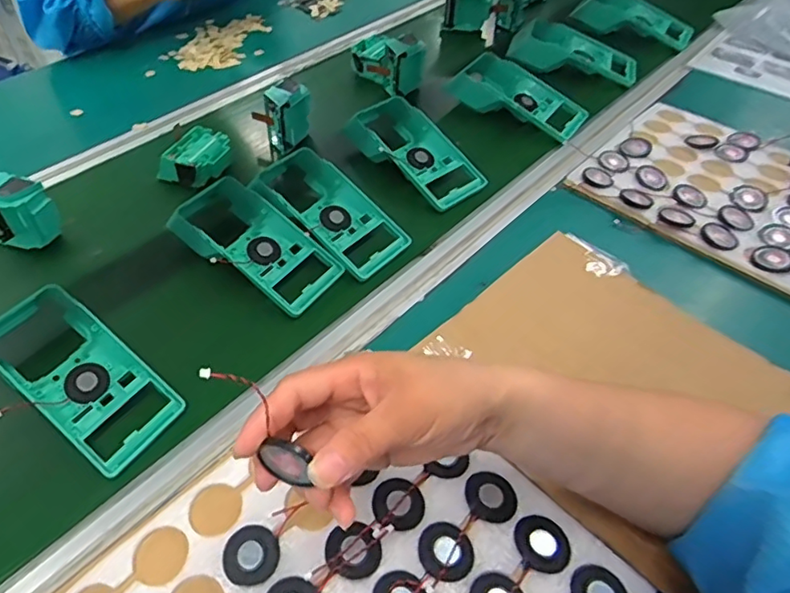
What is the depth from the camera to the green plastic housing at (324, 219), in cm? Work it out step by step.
Edges: (274, 162), (390, 261)
True span parallel to the image plane ≈ 16.9 cm
Apparent span = √((390 - 274)² + (261 - 162)²) = 153 px
Focal length ≈ 550 px
Depth = focal length × true span / apparent span = 550 × 16.9 / 153 = 60.8 cm
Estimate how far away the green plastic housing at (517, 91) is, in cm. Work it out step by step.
Edges: (462, 68), (575, 133)
True span parallel to the image plane ≈ 18.0 cm
Apparent span = √((575 - 462)² + (133 - 68)²) = 130 px
Depth = focal length × true span / apparent span = 550 × 18.0 / 130 = 76.2 cm
